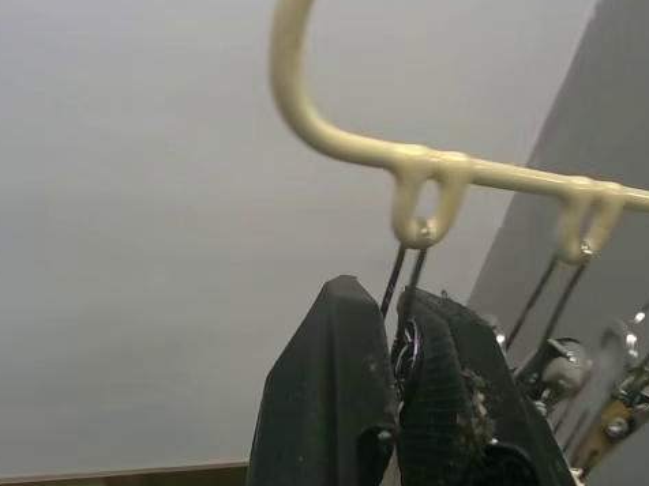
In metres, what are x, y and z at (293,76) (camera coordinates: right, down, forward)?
(-0.005, -0.029, 0.097)

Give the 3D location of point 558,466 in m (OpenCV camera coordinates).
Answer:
(0.028, 0.027, 0.062)

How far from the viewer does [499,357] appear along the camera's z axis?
75 millimetres

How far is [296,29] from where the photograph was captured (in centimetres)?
9.6

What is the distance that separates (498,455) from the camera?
0.062 metres

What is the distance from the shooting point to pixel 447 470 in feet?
0.214

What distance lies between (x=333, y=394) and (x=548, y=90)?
0.850 metres

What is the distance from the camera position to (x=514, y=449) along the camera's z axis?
0.061m

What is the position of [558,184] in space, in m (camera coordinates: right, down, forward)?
(0.049, -0.012, 0.114)

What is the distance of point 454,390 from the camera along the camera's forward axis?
70mm

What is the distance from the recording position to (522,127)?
2.668 feet

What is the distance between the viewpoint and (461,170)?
0.099 metres

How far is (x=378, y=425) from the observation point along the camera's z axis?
6.1 cm
